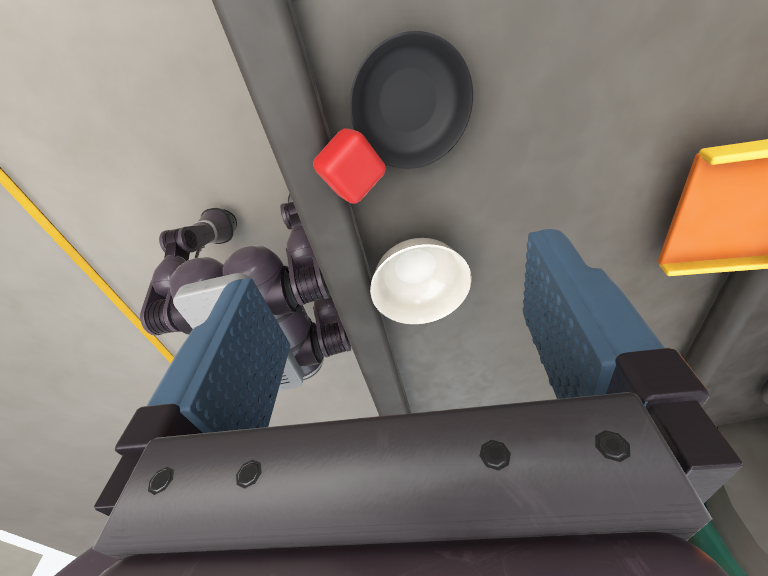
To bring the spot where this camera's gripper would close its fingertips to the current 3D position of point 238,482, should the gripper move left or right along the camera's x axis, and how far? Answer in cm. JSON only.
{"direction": "left", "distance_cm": 2.9}

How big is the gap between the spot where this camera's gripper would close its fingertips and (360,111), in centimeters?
22.4

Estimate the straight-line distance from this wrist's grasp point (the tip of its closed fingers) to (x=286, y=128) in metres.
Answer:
0.218

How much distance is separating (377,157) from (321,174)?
1.88 inches

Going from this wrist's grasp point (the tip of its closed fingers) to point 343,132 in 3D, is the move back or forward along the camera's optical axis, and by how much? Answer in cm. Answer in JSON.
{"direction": "forward", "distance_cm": 15.1}

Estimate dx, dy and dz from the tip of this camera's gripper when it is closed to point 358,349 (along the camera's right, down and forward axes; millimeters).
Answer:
(-36, 77, 327)

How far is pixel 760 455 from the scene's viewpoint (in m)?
0.598

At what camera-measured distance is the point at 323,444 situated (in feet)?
0.213

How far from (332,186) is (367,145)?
0.043 meters

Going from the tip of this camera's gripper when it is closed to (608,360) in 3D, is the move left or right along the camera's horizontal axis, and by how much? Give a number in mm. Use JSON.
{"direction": "right", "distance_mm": 43}

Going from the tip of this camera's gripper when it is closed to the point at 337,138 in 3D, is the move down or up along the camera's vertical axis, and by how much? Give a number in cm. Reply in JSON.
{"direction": "up", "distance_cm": 12.3}

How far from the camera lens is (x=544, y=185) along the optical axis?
0.369 meters

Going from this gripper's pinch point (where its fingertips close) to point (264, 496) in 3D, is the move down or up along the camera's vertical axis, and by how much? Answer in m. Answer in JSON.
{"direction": "down", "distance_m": 0.032}

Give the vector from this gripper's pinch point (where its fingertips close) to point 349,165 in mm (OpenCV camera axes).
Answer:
(-30, -99, 146)

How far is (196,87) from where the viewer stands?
3.533 feet

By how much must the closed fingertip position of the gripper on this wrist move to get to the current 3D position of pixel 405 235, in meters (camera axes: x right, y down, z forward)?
(0.021, -0.061, 0.261)

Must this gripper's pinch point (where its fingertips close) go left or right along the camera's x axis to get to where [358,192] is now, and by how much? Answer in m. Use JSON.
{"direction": "left", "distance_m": 0.024}

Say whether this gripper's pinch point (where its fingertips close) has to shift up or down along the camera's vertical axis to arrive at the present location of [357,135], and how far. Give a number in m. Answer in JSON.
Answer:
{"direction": "up", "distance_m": 0.121}

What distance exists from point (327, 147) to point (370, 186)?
0.046 metres

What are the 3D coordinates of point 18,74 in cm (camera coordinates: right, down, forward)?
(-105.3, -61.5, 101.8)
